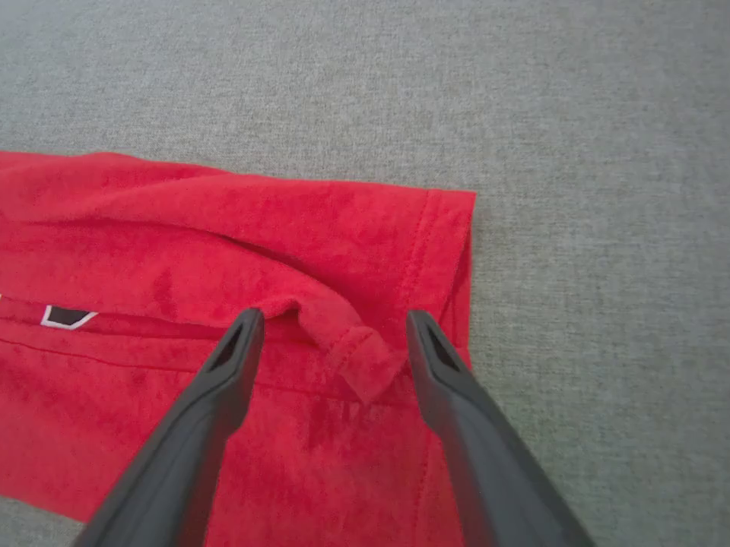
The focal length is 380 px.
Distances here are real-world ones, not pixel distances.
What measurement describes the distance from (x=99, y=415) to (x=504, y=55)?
0.240 meters

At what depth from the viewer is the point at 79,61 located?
217 millimetres

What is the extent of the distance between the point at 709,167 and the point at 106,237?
25.4cm

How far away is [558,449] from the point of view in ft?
0.421

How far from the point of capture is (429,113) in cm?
17.5

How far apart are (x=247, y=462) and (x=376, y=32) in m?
0.214

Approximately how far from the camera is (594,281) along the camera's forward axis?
14.4 cm

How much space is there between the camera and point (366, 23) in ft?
0.674

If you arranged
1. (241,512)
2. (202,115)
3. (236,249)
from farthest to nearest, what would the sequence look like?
(202,115), (236,249), (241,512)

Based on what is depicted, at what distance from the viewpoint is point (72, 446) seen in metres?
0.131

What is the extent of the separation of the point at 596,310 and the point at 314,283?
0.102m

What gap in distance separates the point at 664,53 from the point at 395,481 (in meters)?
0.227

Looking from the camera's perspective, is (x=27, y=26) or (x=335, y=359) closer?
(x=335, y=359)

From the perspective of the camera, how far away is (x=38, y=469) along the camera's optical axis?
13.2 cm

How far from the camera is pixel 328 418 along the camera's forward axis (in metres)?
0.129

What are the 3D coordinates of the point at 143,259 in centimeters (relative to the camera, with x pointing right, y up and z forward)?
(-9.3, 0.6, 15.0)

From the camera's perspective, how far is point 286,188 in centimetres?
14.5

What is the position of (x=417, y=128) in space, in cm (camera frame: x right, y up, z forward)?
(2.3, 6.6, 17.2)

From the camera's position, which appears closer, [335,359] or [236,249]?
[335,359]

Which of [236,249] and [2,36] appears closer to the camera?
[236,249]

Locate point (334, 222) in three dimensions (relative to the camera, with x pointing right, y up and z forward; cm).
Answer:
(-1.2, 1.9, 14.2)

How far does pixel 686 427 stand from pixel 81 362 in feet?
0.725

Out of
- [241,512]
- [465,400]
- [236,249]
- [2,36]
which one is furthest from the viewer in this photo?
[2,36]
